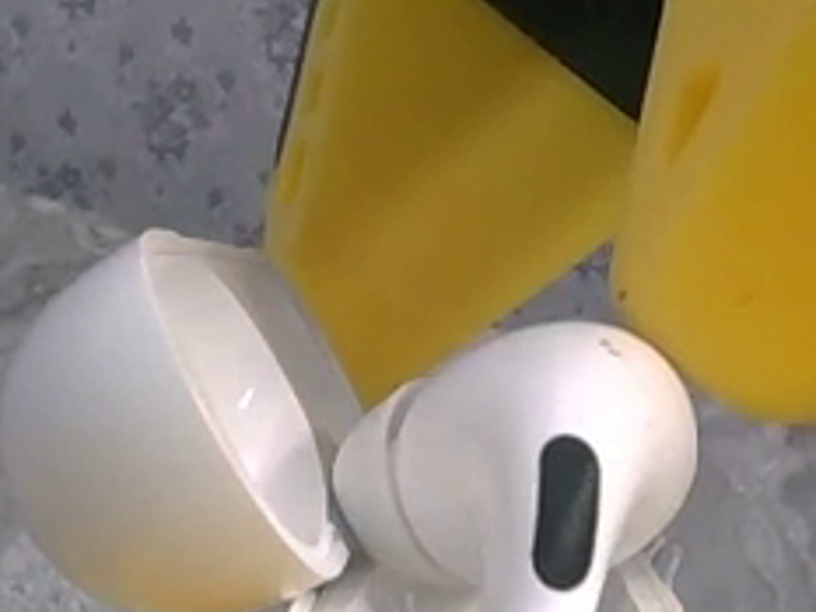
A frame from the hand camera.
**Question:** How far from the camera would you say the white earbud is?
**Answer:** 0.07 metres

